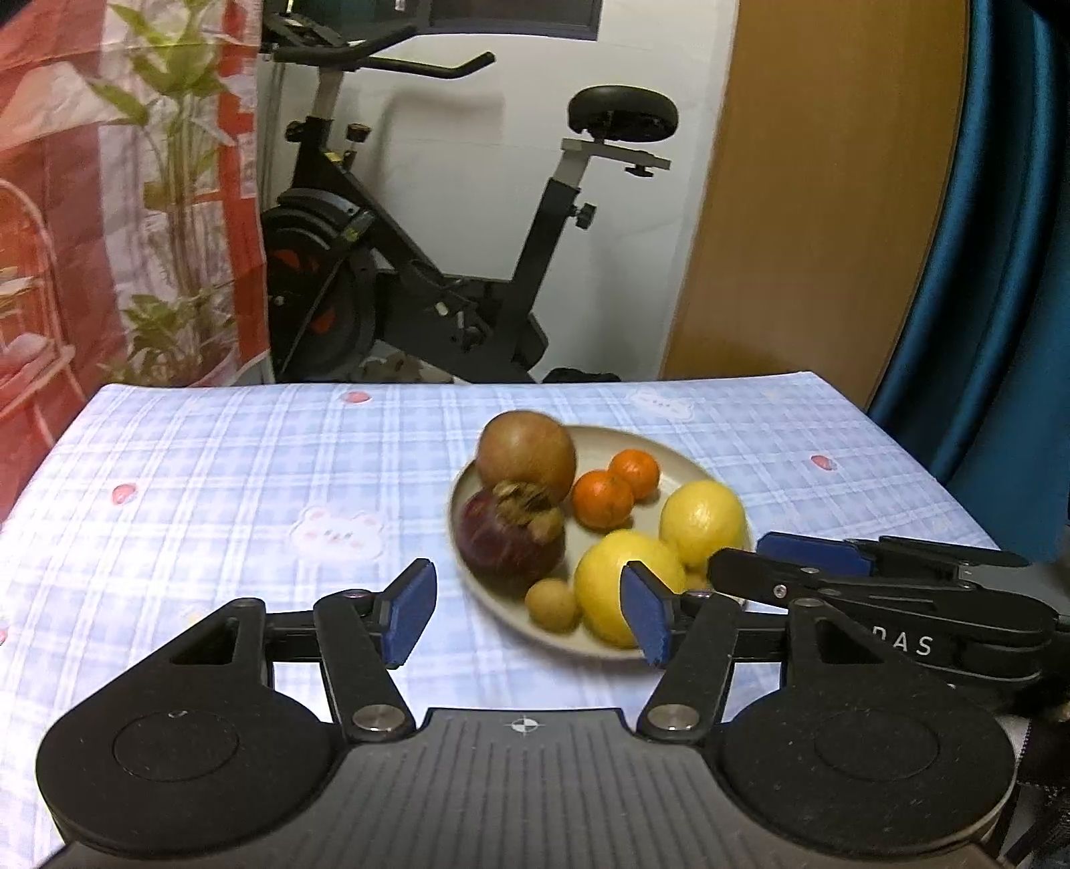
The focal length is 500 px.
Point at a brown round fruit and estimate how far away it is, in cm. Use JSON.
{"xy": [525, 448], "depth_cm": 28.8}
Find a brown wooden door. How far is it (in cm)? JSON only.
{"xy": [815, 200], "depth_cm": 45.9}
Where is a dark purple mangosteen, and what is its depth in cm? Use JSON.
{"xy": [507, 542], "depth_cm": 24.6}
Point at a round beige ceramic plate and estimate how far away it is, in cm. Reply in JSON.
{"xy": [676, 460], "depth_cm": 35.5}
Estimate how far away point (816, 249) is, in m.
0.491
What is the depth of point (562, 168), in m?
0.791
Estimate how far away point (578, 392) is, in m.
0.469
